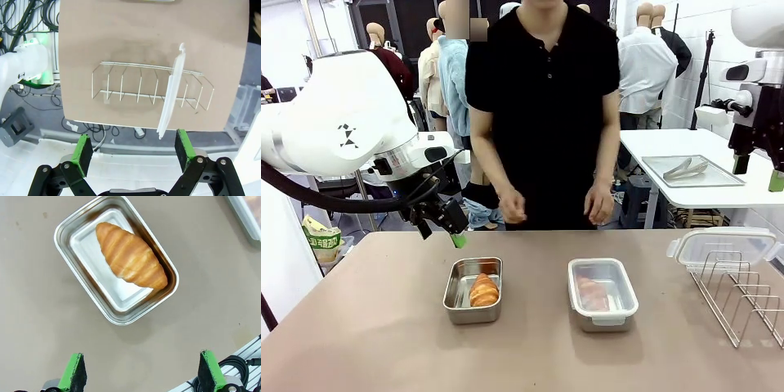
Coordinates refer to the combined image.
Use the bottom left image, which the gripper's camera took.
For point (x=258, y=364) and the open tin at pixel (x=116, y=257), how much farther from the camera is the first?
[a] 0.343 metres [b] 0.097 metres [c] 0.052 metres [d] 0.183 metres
[d]

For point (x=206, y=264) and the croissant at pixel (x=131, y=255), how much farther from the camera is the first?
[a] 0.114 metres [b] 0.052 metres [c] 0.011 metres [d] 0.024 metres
[b]

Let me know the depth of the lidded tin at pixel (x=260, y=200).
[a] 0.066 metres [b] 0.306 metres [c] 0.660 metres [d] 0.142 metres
[b]

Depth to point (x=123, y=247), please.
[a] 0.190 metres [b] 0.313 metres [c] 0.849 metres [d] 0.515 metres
[b]

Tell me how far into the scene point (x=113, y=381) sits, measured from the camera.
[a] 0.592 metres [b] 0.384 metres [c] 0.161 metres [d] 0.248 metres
[b]

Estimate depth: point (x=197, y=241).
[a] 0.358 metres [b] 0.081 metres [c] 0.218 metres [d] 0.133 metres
[a]

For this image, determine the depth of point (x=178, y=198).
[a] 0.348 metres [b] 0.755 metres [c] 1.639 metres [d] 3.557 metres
[a]

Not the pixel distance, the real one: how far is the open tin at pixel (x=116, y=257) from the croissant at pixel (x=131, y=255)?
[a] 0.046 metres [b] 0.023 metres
[b]

